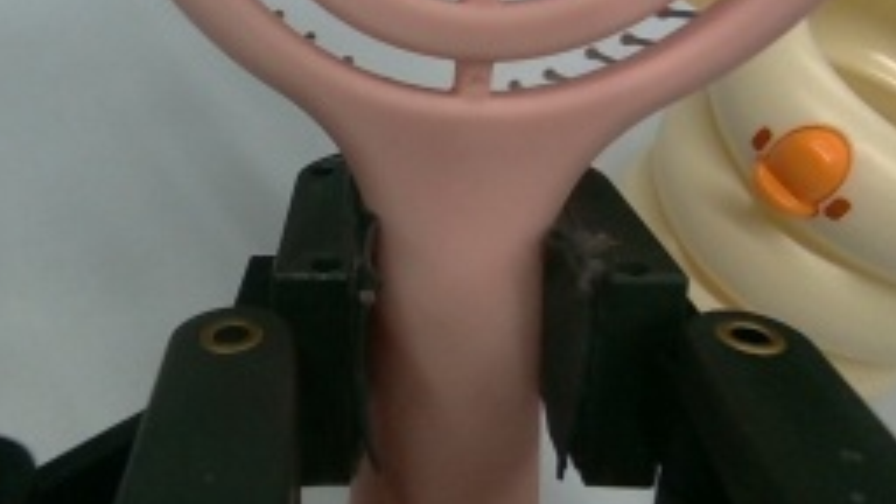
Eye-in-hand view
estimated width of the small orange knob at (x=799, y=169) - 0.020 m.
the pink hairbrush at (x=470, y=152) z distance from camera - 0.075 m.
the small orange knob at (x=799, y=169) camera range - 0.171 m.
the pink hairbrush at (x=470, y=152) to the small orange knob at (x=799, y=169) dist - 0.130 m.
